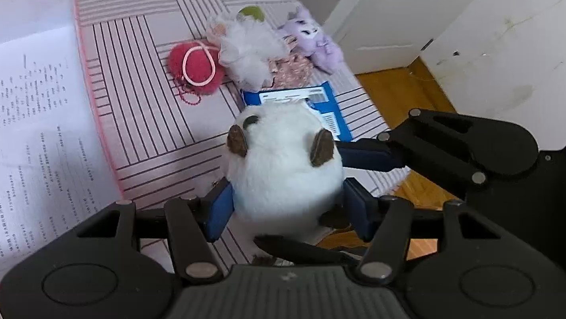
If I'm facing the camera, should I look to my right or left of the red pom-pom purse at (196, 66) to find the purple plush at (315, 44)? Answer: left
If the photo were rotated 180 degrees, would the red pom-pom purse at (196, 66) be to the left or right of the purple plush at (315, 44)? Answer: right
